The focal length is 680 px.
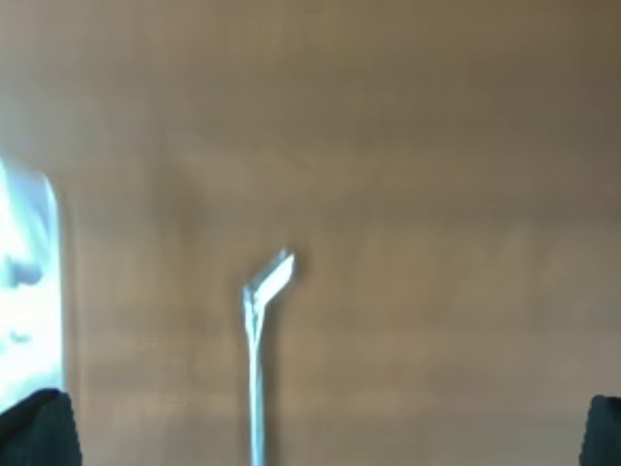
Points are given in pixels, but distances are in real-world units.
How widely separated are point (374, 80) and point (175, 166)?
12.2cm

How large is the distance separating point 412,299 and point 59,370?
0.195 metres

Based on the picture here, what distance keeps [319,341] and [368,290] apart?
3.8 cm

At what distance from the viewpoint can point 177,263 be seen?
37.9 centimetres

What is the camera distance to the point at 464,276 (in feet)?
1.232

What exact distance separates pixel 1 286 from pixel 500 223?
0.910 feet

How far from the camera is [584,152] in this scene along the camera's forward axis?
37.7 cm

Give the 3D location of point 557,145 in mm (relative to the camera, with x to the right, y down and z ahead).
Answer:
(139, -49, 377)

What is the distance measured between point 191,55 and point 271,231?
110 mm

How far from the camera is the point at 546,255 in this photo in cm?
37.5

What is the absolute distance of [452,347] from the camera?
0.374m

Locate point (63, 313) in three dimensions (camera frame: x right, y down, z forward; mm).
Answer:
(-134, 43, 379)

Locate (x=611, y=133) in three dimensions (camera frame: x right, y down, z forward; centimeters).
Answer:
(17.1, -5.7, 37.7)

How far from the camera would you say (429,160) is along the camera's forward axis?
37.9 cm

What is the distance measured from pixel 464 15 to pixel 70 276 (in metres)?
0.266

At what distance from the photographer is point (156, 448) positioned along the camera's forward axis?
1.232ft

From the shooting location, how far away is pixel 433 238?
377 millimetres

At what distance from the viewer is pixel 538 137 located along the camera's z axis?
0.378 meters
